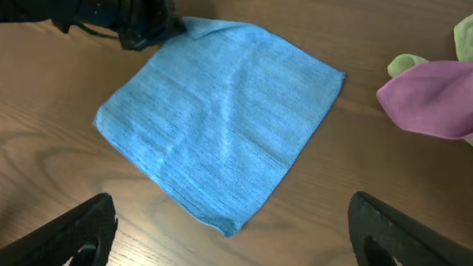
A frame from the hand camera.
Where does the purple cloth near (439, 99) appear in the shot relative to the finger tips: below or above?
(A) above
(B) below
A
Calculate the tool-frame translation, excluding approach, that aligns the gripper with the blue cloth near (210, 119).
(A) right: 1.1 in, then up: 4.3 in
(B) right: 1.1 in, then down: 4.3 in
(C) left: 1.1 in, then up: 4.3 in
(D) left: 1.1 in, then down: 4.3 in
D
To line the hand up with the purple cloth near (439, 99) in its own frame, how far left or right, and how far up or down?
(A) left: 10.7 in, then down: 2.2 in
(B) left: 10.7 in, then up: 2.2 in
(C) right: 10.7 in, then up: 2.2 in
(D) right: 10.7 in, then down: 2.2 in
D
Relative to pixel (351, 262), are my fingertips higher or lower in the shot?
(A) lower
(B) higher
B
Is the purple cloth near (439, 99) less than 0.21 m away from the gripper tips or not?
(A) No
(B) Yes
A
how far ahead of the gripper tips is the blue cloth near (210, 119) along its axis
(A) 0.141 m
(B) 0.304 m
B
